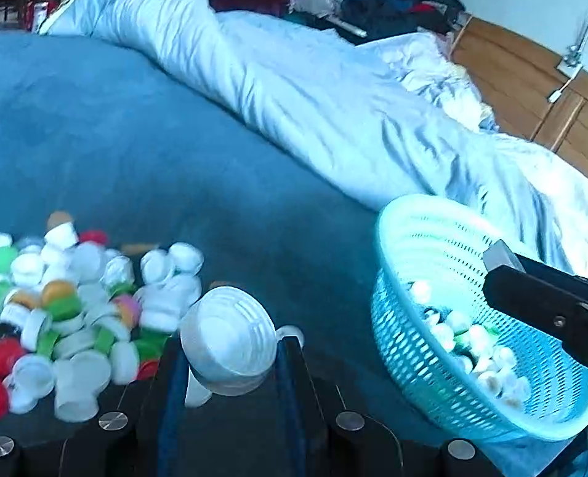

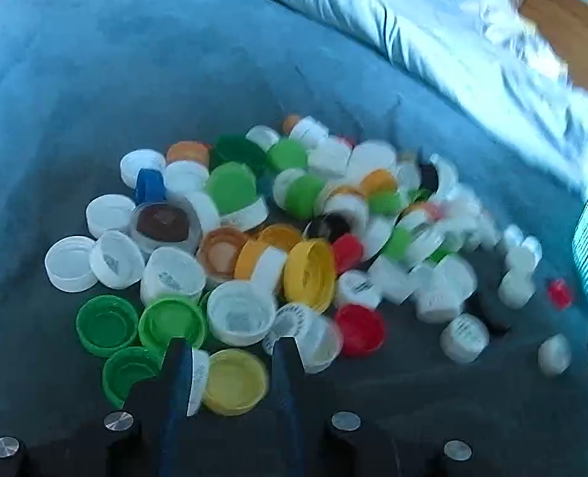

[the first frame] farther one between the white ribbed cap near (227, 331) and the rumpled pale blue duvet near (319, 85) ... rumpled pale blue duvet
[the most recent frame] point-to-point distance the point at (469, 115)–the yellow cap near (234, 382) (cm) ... 67.5
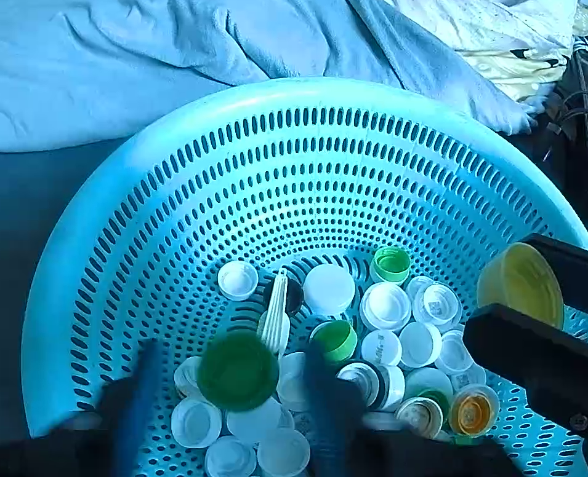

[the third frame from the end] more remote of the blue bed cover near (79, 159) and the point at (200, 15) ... point at (200, 15)
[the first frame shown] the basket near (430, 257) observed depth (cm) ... 52.3
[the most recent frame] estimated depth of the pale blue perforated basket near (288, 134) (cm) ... 28.7
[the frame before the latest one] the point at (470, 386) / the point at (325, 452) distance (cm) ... 18.2
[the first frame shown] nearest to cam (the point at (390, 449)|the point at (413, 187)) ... point at (390, 449)
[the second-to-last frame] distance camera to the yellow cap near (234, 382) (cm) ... 16.0
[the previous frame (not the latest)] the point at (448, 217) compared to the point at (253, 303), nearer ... point at (253, 303)
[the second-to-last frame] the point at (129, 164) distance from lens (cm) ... 23.7
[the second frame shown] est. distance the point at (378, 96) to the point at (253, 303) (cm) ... 44.4
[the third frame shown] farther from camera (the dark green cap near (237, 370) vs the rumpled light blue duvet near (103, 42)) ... rumpled light blue duvet
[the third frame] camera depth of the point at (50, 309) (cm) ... 15.4
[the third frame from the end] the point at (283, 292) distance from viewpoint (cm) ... 41.4
